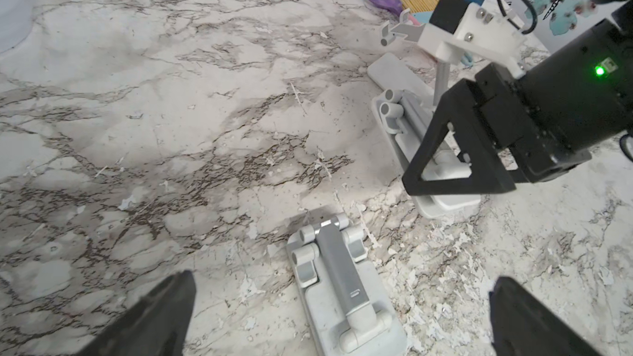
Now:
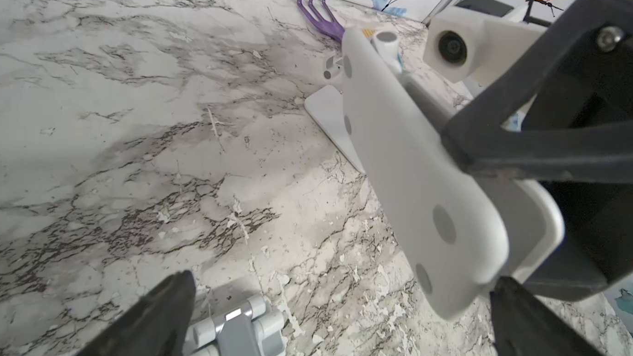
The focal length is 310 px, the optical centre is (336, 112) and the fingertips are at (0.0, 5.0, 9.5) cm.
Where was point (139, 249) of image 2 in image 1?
[258, 182]
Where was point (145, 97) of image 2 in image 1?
[246, 78]
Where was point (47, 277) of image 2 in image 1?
[207, 197]
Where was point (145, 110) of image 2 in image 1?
[247, 88]
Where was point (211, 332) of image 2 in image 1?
[312, 233]
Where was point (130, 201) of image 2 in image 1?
[247, 151]
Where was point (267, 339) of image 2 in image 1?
[352, 244]
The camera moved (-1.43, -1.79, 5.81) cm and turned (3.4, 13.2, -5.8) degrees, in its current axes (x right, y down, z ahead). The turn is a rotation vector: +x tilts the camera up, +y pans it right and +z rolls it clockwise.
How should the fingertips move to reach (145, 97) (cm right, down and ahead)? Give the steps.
Match in image 1: (246, 78)
Lens distortion: small
Without the rotation = (246, 78) rotated by (-3.4, -13.2, 5.8) degrees = (166, 81)
Parallax in x = 166 − 145 = 21 px
Pixels from centre = 166 − 336 = -170 px
Depth = (focal length × move right − pixels from centre × move ahead) ÷ parallax = (310 × (-1.43) − (-170) × 5.81) ÷ 21 = (-443.3 − (-987.7)) ÷ 21 = 544.4 ÷ 21 = 25.9 cm
Right of the camera = (x − centre x) × depth ÷ focal length = (145 − 336) × 25.9 ÷ 310 = -16.0 cm
Down from the camera = (y − centre y) × depth ÷ focal length = (97 − 112) × 25.9 ÷ 310 = -1.3 cm
Offset = (right, down, depth) − fingertips = (-16.0, -1.3, 25.9) − (0.0, 5.0, 9.5) = (-16.0, -6.3, 16.4) cm
Between the fingers? no
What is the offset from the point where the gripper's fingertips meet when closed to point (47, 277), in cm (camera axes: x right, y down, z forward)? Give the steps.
Match in image 1: (207, 197)
Lens distortion: small
Without the rotation = (207, 197) rotated by (-3.4, -13.2, 5.8) degrees = (98, 211)
Parallax in y = 211 − 277 = -66 px
Pixels from centre = 211 − 112 = 99 px
Depth = (focal length × move down − pixels from centre × move ahead) ÷ parallax = (310 × (-1.79) − 99 × 5.81) ÷ (-66) = (-554.9 − 575.19) ÷ (-66) = -1130.09 ÷ (-66) = 17.1 cm
Right of the camera ≈ -16.1 cm
Down from the camera ≈ 8.5 cm
Offset = (right, down, depth) − fingertips = (-16.1, 8.5, 17.1) − (0.0, 5.0, 9.5) = (-16.1, 3.5, 7.6) cm
Between the fingers? no
